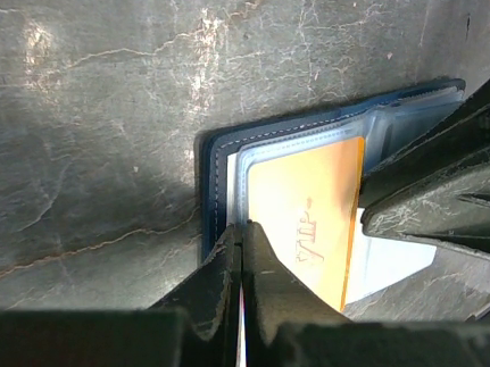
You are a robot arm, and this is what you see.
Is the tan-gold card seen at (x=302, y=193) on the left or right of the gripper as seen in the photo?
right

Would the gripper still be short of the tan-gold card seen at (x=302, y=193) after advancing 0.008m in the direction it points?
yes

